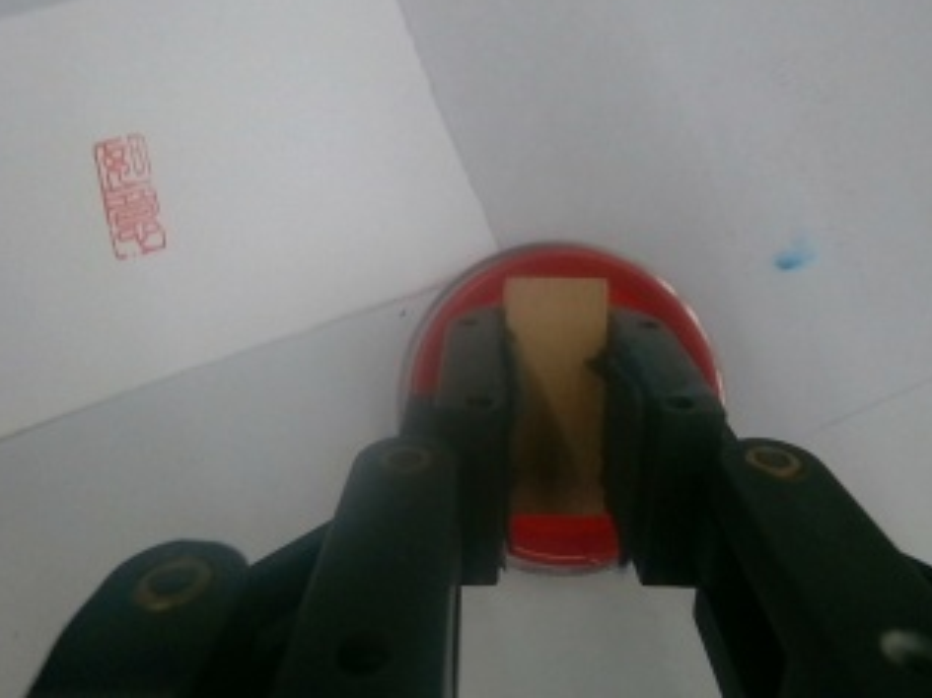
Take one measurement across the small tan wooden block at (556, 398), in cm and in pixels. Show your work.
Real size ≈ 3.7 cm
Endpoints: (556, 279), (556, 513)
Size in pixels = 513 − 279 = 234 px
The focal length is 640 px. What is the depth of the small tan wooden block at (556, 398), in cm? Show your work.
Depth = focal length × real size / size in pixels = 640 × 3.7 / 234 = 10.1 cm
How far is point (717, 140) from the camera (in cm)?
18.1
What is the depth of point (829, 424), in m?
0.174
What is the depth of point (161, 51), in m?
0.167
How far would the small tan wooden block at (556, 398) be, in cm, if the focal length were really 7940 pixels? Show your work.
Depth = focal length × real size / size in pixels = 7940 × 3.7 / 234 = 125.5 cm
